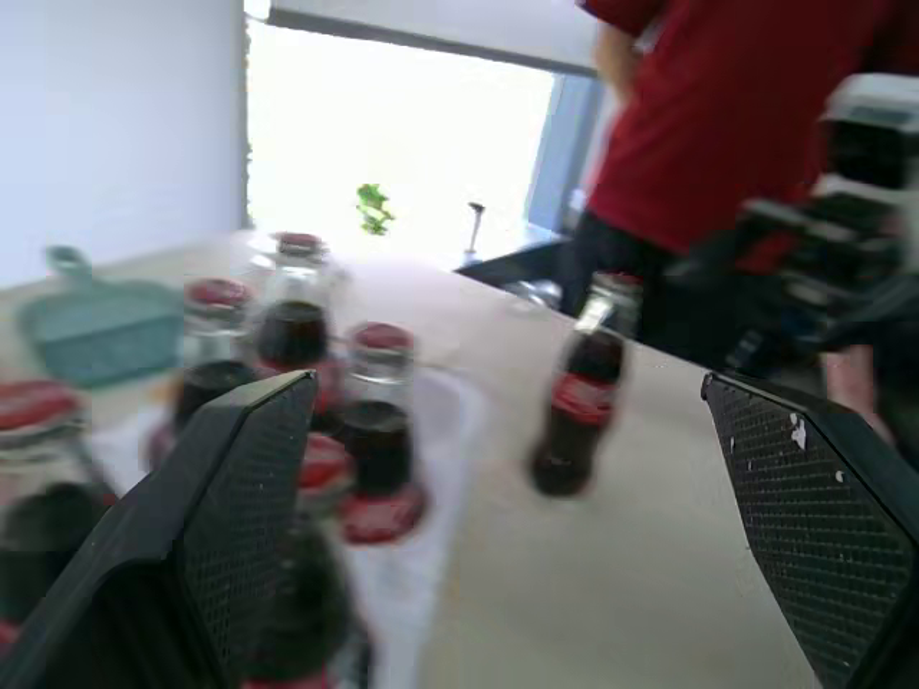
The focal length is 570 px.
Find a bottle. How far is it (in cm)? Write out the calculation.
Location: (582, 405)
Opposite edges: (555, 496), (620, 274)
Size in pixels = √((620 − 555)² + (496 − 274)²) = 231 px
Actual size ≈ 17.5 cm
Distance = focal length × actual size ÷ size in pixels = 570 × 17.5 ÷ 231 = 43.2 cm
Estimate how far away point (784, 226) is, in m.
0.32
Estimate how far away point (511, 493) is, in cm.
43.3
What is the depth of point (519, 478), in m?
0.45
